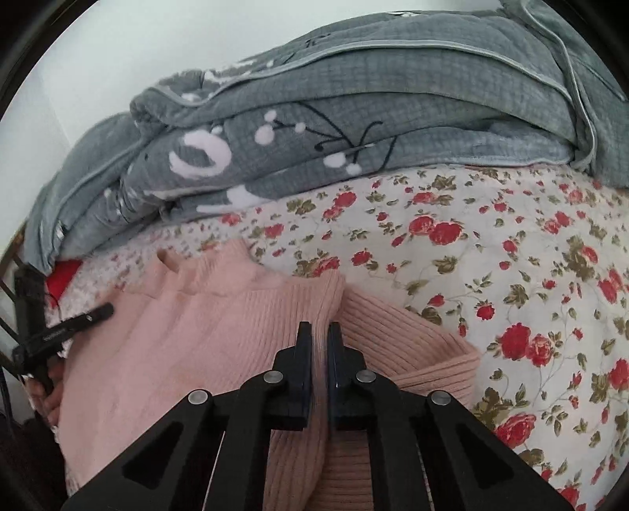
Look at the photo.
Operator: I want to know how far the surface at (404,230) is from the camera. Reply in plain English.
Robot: Close to 17.0cm.
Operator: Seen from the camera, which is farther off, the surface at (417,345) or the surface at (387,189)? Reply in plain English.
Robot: The surface at (387,189) lies farther out.
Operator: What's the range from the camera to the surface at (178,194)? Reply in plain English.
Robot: It's roughly 28.7cm from the lens.
